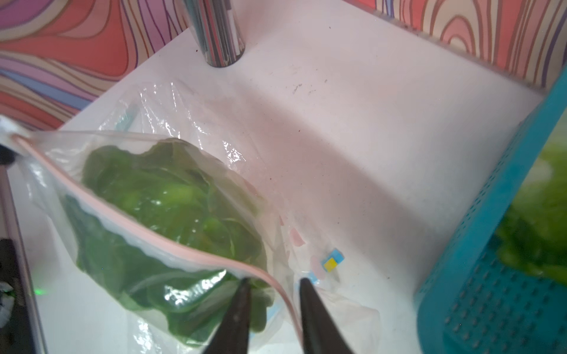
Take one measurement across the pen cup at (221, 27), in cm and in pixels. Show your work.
Actual size ≈ 7.8 cm
Edge pixels: (194, 36), (237, 22)
Size in the image = sqrt((237 - 194)^2 + (36 - 22)^2) = 45 px
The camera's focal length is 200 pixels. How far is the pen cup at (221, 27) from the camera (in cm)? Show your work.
Depth = focal length * actual size / size in the image = 200 * 7.8 / 45 = 34.7 cm
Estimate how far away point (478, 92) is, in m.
0.289
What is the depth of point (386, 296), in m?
0.222
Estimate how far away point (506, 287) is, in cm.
20.3
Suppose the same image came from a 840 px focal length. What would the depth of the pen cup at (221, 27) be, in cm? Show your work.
Depth = focal length * actual size / size in the image = 840 * 7.8 / 45 = 145.6 cm
